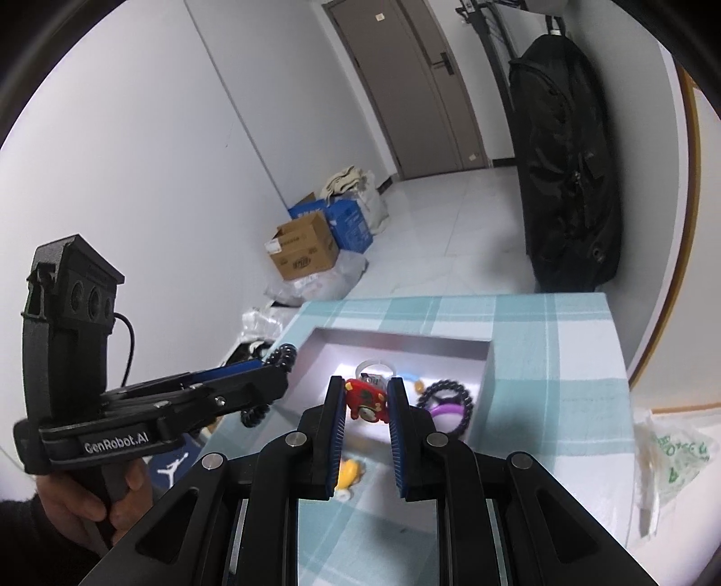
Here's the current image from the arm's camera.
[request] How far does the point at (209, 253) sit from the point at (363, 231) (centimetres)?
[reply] Close to 82.3 cm.
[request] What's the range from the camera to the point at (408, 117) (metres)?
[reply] Its depth is about 1.948 m.
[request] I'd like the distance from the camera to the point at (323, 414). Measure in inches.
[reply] Estimated at 3.6 in.
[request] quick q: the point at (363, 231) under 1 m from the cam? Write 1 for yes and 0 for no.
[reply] 0
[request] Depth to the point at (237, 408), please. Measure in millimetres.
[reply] The point at (237, 408) sits about 120 mm away.
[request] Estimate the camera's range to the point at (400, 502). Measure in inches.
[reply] Looks like 7.1 in.
